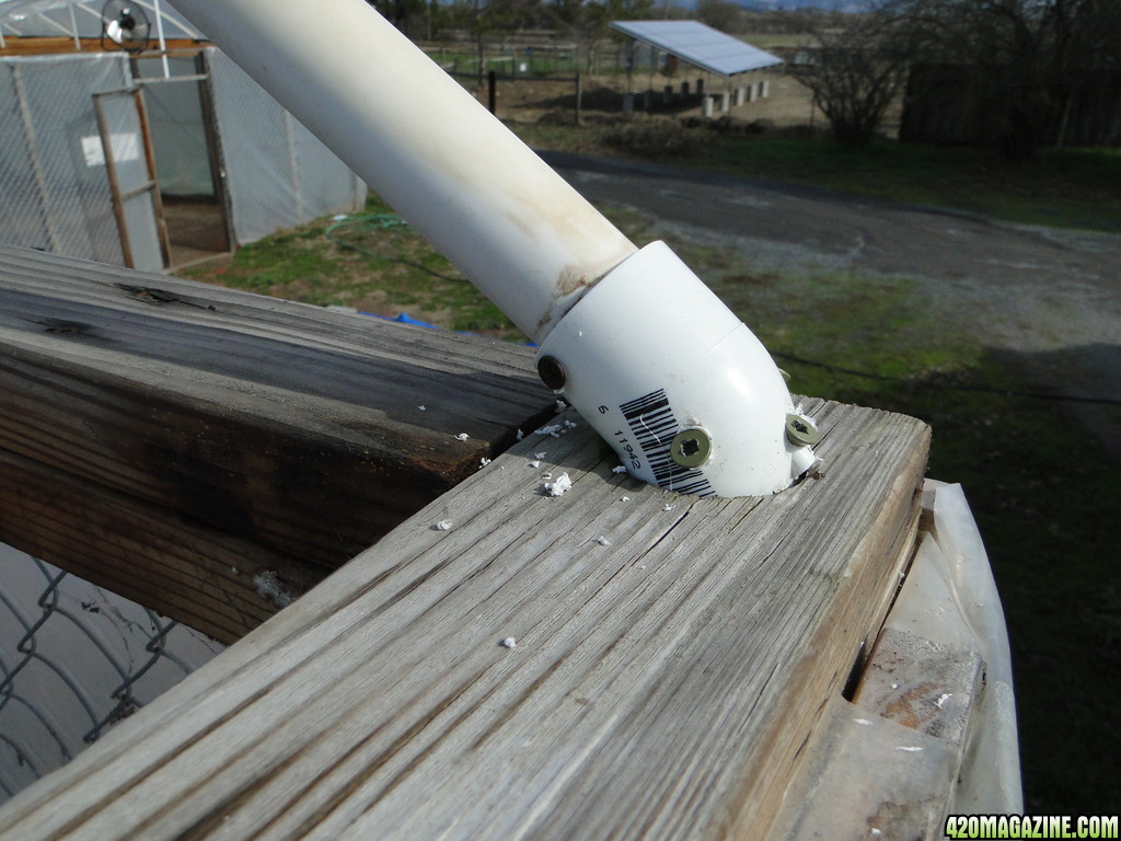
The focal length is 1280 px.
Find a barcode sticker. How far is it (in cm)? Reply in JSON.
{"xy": [658, 441], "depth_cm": 30.8}
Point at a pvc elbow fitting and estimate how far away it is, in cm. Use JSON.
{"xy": [675, 381], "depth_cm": 30.8}
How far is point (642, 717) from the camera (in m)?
0.292
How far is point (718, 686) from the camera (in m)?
0.293
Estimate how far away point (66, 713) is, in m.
0.328
